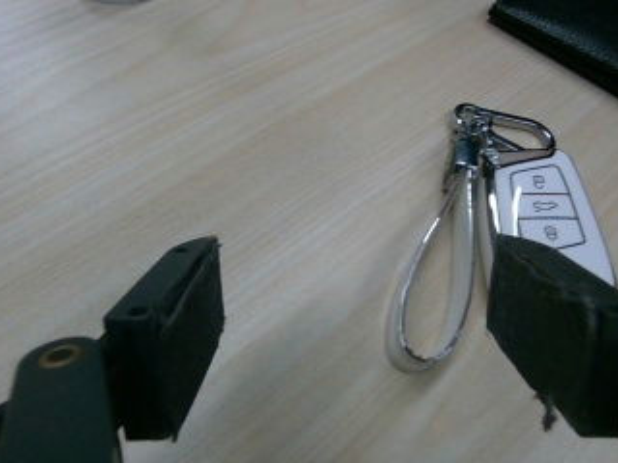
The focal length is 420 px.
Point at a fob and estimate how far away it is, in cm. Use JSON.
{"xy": [535, 207], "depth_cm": 14.7}
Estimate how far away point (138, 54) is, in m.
0.19
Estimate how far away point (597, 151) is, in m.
0.18
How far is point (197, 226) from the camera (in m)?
0.15
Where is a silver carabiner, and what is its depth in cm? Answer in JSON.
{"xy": [481, 149], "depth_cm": 16.0}
